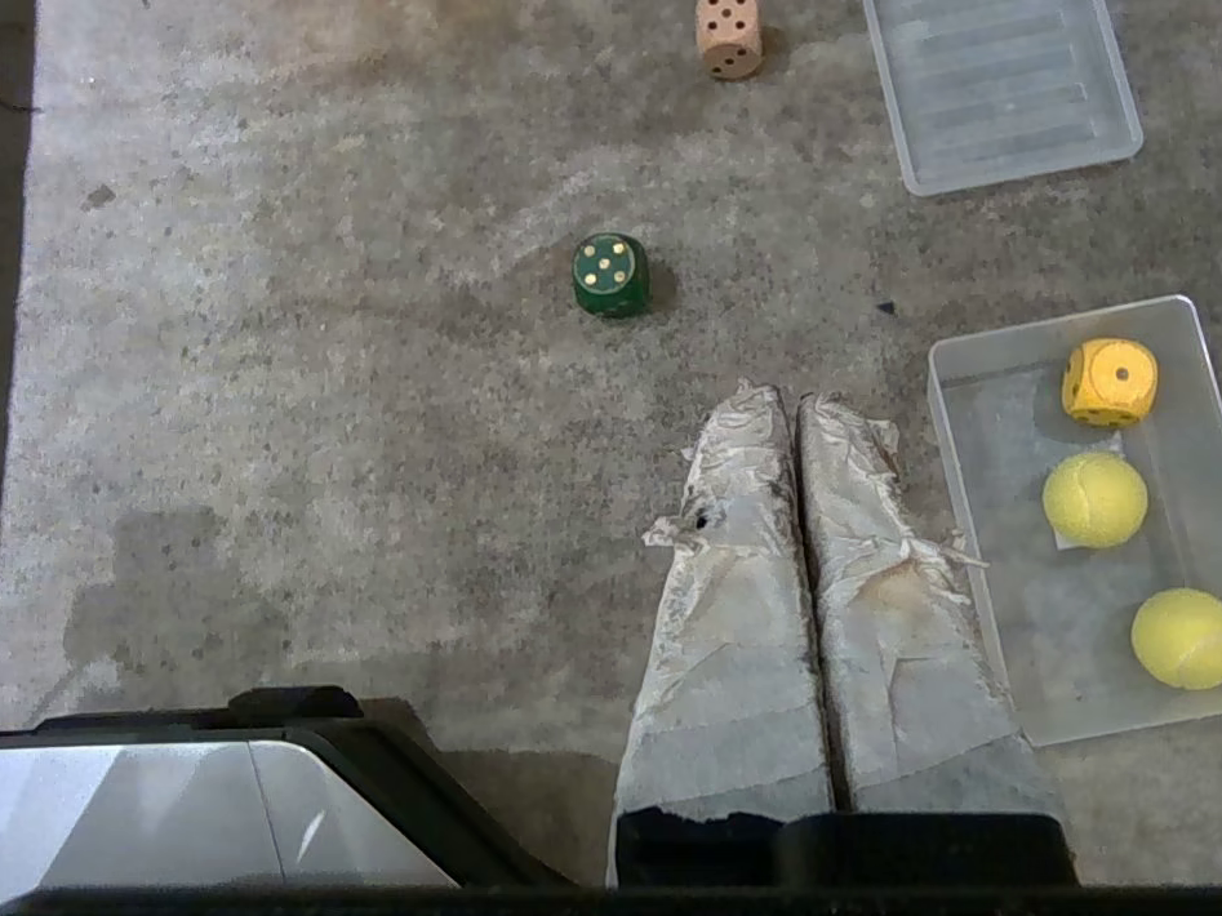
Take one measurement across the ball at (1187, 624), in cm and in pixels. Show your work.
Actual size ≈ 6.5 cm
Edge pixels: (1187, 588), (1187, 689)
Size in pixels = 689 - 588 = 101 px
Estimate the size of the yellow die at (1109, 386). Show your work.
Actual size ≈ 6.4 cm
Edge pixels: (1109, 338), (1109, 427)
Size in pixels = 427 - 338 = 89 px
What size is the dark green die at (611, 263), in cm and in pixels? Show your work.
Actual size ≈ 6.3 cm
Edge pixels: (611, 232), (611, 318)
Size in pixels = 318 - 232 = 86 px
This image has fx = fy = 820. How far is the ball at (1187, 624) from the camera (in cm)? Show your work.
Distance = focal length · actual size / size in pixels = 820 · 6.5 / 101 = 52.8 cm
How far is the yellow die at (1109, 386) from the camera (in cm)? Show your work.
Distance = focal length · actual size / size in pixels = 820 · 6.4 / 89 = 59.0 cm
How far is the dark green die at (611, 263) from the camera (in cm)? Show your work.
Distance = focal length · actual size / size in pixels = 820 · 6.3 / 86 = 60.1 cm
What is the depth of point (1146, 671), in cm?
57.4
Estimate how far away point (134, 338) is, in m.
0.692
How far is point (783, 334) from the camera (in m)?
0.645
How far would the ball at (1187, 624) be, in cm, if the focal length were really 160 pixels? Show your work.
Distance = focal length · actual size / size in pixels = 160 · 6.5 / 101 = 10.3 cm
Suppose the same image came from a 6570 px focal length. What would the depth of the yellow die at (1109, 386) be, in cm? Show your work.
Distance = focal length · actual size / size in pixels = 6570 · 6.4 / 89 = 472.4 cm
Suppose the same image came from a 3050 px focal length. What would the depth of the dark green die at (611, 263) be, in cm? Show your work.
Distance = focal length · actual size / size in pixels = 3050 · 6.3 / 86 = 223.4 cm
